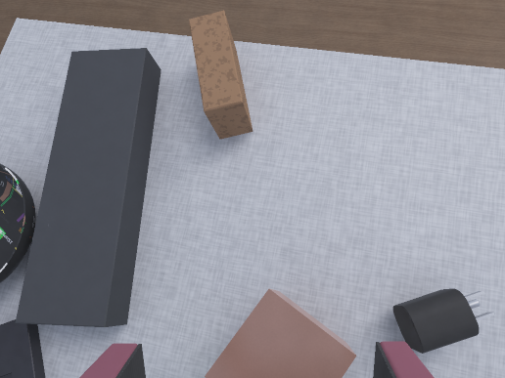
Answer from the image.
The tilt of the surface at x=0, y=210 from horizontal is 0 deg.
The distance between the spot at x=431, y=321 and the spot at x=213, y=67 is 213 millimeters.
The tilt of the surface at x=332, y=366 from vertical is 90 deg.
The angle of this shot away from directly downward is 22 deg.
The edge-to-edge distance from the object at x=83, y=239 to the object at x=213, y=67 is 40 millimeters.
